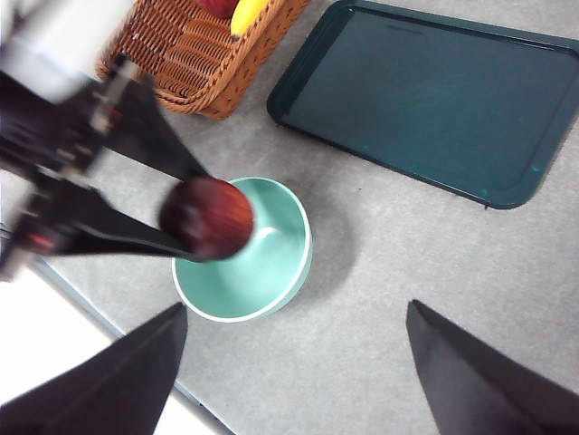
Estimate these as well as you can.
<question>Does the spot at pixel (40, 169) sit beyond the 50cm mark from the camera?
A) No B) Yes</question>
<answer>A)</answer>
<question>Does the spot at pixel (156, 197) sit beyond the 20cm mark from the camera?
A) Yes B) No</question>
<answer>A)</answer>
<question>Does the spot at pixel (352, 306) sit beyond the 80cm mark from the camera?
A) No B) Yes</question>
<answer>A)</answer>
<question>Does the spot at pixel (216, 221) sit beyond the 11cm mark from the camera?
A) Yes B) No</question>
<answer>A)</answer>
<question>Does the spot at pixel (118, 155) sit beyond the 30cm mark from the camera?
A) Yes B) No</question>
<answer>A)</answer>
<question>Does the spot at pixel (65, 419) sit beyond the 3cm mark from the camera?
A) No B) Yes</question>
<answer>B)</answer>
